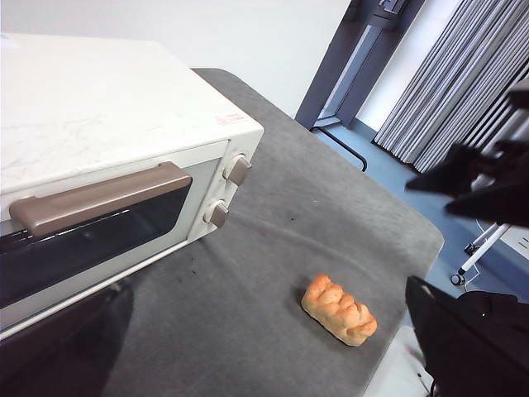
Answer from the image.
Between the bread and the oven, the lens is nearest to the oven.
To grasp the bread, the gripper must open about 0.06 m.
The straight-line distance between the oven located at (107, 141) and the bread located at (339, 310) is 0.36 m.
